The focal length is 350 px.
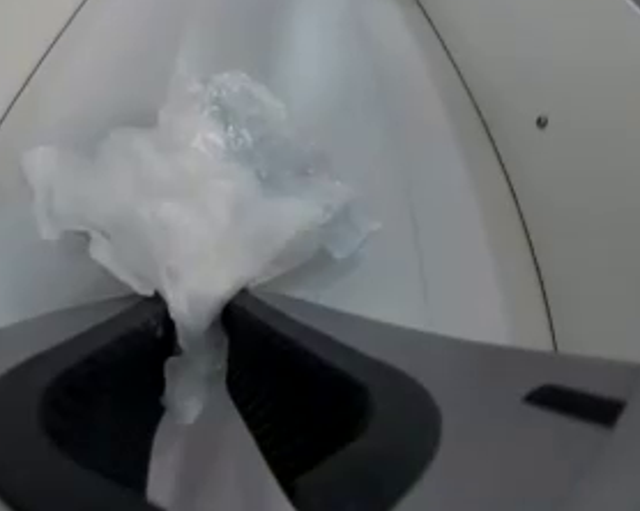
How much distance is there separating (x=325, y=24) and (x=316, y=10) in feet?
0.06

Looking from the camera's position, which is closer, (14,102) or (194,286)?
(194,286)

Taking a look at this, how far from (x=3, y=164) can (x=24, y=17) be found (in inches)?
3.47

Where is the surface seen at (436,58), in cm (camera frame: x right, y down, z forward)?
(9.3, -13.2, 23.2)

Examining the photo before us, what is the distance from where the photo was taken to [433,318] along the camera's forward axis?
154 millimetres

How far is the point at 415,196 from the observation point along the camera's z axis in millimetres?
175

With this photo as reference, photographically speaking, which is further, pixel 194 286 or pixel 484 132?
pixel 484 132

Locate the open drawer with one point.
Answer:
[528,141]

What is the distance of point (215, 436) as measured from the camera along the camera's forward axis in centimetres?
12.4

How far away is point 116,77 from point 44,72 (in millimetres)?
46

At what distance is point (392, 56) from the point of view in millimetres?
219

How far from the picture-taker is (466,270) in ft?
0.55

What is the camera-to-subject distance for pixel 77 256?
0.376 ft

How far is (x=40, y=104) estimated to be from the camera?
0.418 ft

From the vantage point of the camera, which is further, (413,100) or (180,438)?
(413,100)

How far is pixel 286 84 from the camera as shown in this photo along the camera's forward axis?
0.18 m

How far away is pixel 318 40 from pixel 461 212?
139mm

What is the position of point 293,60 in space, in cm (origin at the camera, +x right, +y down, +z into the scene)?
(-1.0, -11.5, 19.0)
